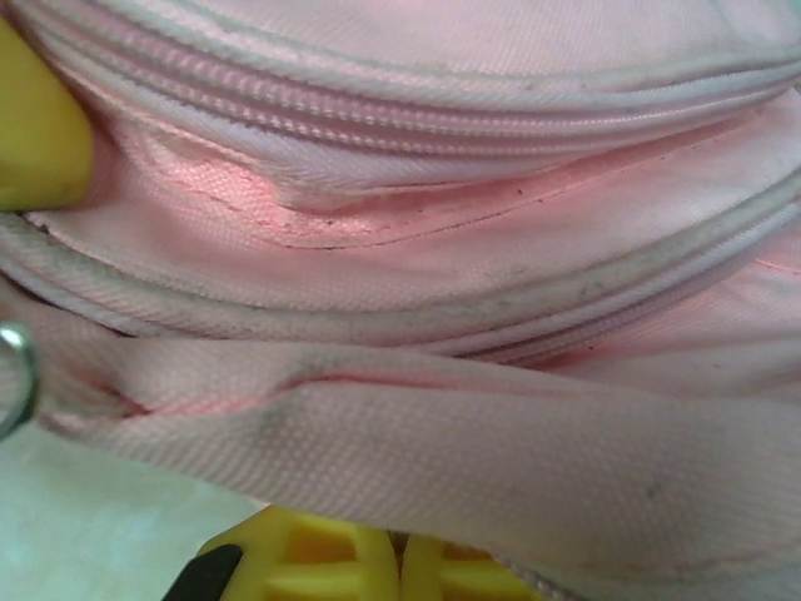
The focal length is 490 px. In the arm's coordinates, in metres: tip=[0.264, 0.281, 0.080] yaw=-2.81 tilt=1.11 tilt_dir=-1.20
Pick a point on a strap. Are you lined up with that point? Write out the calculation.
Strap: pixel (501, 463)
Going straight down, the gripper lands at: (404, 491)
Offset right in the picture ~ 0.014 m
Offset up in the picture ~ -0.009 m (measured in the arm's xy plane; from this camera angle, the point appears above the landing spot)
Picture right, in the arm's axes = (cos(yaw), sin(yaw)) = (cos(-2.81), sin(-2.81)) = (-0.946, -0.326)
Picture up, in the arm's axes = (-sin(yaw), cos(yaw)) = (0.326, -0.946)
Move = offset right * picture right + offset up * picture up = 0.014 * (-0.946, -0.326) + (-0.009) * (0.326, -0.946) = (-0.016, 0.004) m
Target = tip + move = (0.264, 0.281) + (-0.016, 0.004) = (0.248, 0.285) m
Length of the move = sqrt((-0.016)**2 + 0.004**2) = 0.016 m
Lined up (within 0.02 m)? 0.016 < 0.02, so yes
